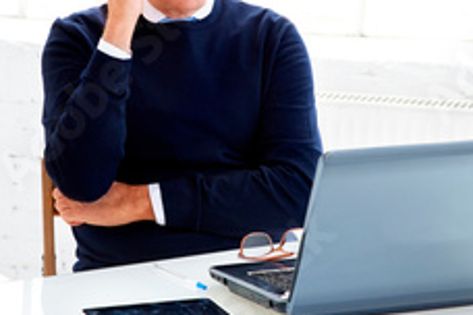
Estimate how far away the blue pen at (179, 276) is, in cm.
202.1
